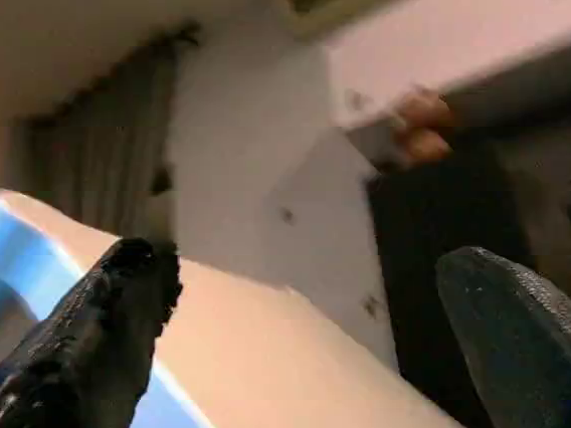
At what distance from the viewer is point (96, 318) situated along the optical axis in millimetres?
63

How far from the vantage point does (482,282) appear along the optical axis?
8.0cm

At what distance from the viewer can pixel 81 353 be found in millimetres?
58

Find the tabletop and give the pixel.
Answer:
(277, 374)

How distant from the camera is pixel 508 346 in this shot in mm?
73

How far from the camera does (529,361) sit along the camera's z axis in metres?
0.07

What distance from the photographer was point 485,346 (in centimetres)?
7.9

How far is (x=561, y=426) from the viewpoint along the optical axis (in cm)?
6.2

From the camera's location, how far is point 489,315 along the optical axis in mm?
78
